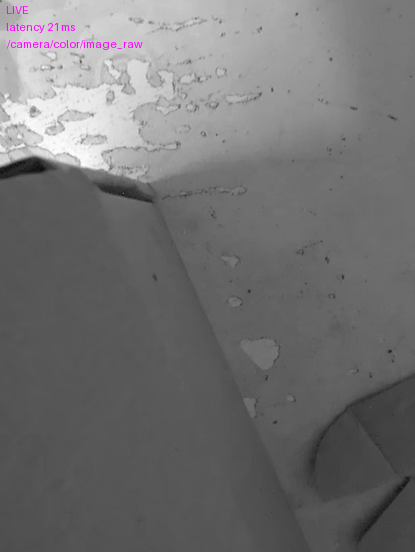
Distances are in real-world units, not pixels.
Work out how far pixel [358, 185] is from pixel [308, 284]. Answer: 2.2 inches.
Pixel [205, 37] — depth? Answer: 9.0 inches.
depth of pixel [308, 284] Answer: 9.6 inches.
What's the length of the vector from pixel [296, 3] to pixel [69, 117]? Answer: 4.7 inches.
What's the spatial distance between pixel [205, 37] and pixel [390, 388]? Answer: 8.0 inches.
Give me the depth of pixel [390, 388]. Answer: 9.8 inches.
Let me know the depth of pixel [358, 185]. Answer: 9.1 inches.
